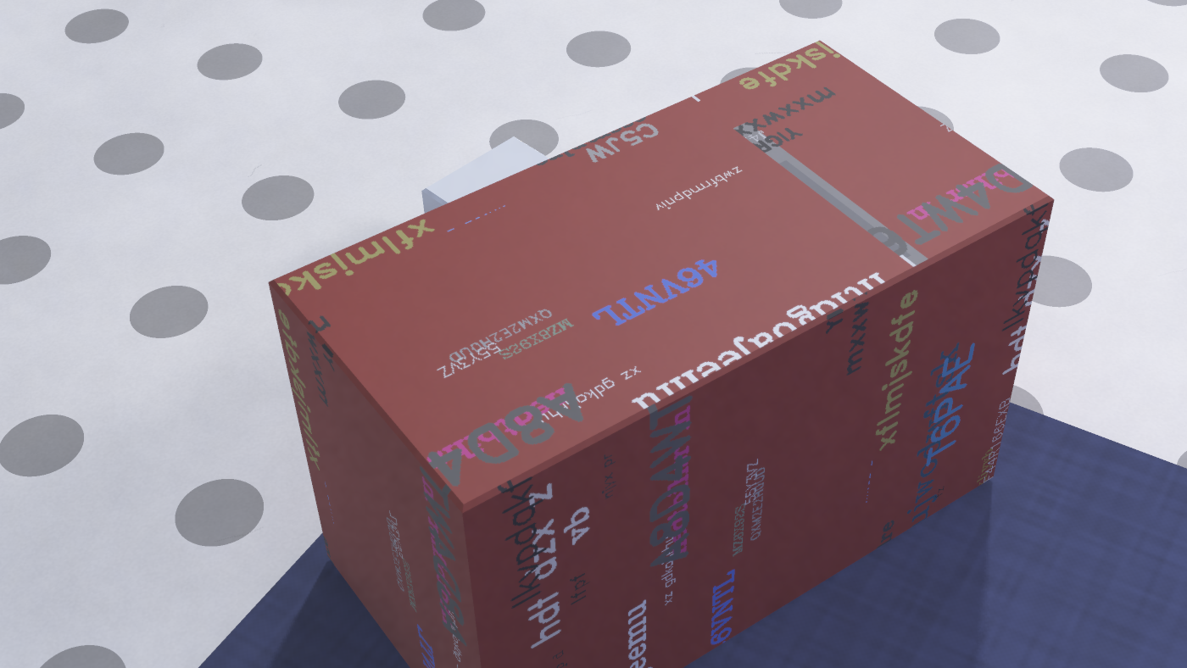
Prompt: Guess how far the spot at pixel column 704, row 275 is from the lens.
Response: 28.2 cm.

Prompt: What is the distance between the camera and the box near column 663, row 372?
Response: 26.5 cm.

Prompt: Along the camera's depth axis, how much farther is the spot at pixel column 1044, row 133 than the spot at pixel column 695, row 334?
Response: 17.1 cm.

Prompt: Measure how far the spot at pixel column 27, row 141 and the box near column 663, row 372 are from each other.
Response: 25.8 cm.

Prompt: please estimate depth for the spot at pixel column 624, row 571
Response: 28.2 cm.

